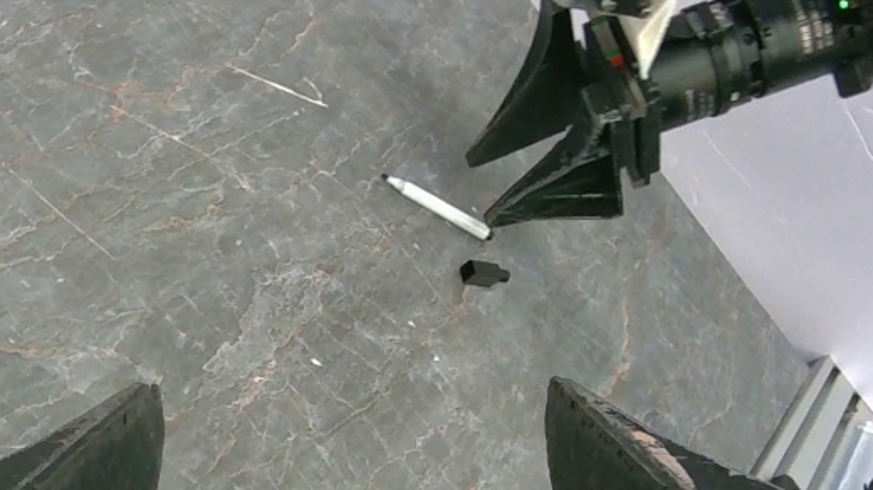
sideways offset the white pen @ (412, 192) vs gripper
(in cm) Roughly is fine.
Right by 4 cm
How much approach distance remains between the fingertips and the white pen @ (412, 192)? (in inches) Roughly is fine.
11 in
